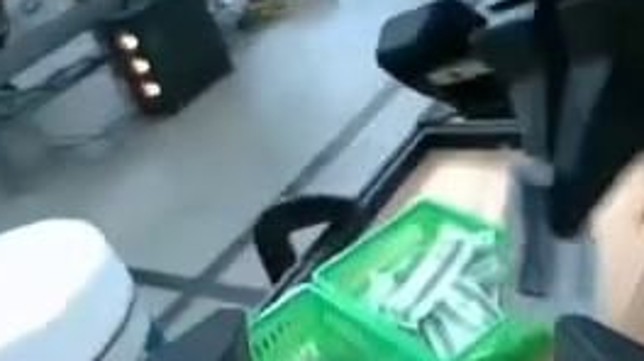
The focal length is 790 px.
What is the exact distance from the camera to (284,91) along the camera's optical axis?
11.605ft

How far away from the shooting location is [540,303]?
0.257 metres

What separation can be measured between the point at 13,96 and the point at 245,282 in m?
2.029

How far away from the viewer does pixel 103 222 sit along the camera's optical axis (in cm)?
300.1

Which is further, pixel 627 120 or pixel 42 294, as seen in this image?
pixel 42 294

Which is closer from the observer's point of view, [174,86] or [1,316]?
[1,316]

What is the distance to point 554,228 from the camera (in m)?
0.254

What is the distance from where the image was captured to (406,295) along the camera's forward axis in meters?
0.519

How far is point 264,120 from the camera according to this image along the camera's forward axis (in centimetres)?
332.7

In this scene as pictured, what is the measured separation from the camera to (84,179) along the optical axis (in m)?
3.421

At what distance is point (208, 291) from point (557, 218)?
2.154m

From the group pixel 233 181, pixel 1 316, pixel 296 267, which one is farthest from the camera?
pixel 233 181

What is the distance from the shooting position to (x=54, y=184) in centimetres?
350.5

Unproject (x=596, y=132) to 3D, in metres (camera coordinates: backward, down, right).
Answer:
(-0.253, -0.015, 0.088)

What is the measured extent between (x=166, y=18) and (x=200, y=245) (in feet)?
4.812

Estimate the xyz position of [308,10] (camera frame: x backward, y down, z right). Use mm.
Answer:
(-4453, -937, -71)

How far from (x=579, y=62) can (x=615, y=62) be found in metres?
0.011
